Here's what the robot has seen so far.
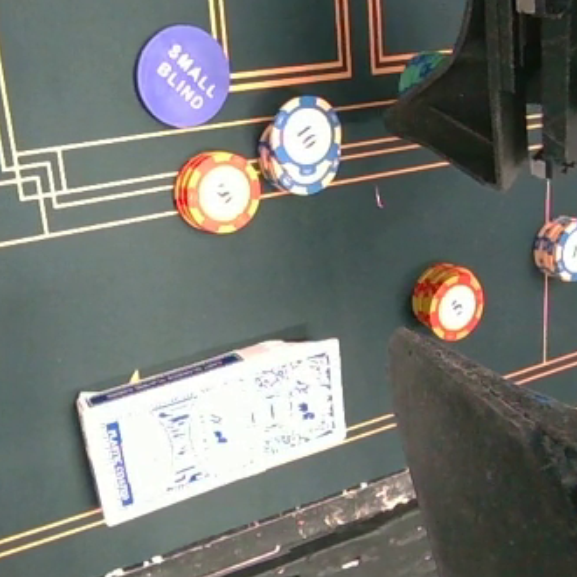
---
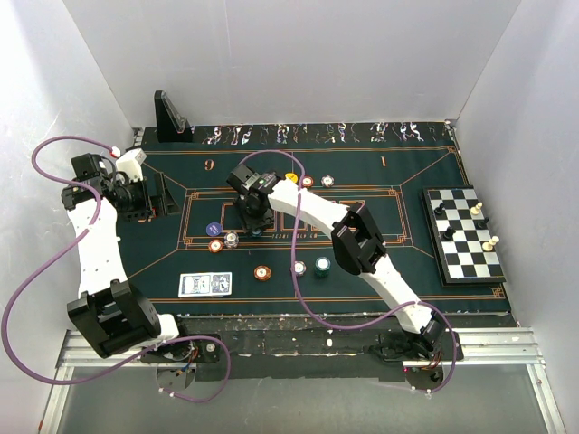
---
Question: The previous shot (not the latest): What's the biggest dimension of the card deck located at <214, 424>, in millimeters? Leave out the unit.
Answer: 145

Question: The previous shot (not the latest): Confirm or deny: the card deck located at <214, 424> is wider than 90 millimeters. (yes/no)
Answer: no

